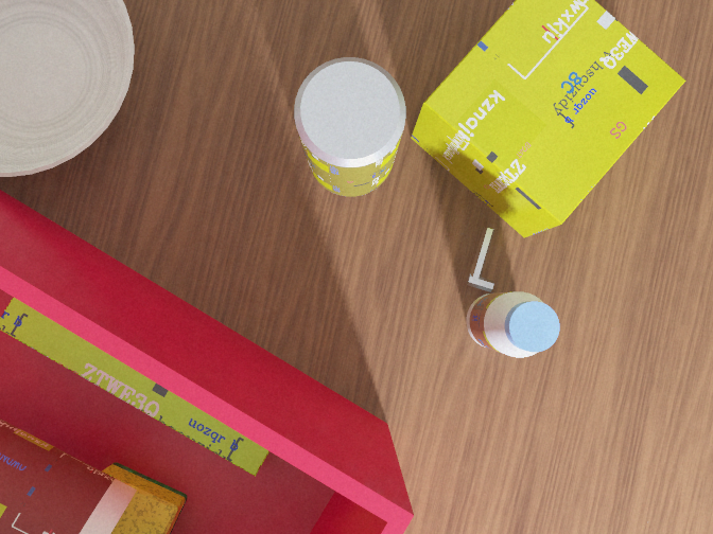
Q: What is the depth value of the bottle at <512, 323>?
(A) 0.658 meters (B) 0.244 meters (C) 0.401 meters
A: C
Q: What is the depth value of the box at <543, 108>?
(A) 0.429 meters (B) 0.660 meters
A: A
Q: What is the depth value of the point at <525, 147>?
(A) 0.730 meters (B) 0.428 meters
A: B
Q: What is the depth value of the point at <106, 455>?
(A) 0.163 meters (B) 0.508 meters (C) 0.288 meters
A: B
